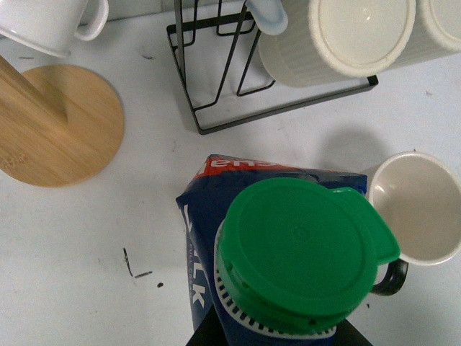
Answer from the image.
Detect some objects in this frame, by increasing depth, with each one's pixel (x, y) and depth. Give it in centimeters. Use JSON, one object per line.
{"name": "white mug", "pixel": [50, 27], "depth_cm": 17.2}
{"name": "white mug", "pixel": [323, 41], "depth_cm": 17.7}
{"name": "white mug", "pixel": [436, 33], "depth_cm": 19.3}
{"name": "black wire rack", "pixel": [181, 34], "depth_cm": 24.2}
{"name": "round wooden stand", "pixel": [60, 125], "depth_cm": 26.7}
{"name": "white mug", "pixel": [416, 194], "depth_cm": 28.3}

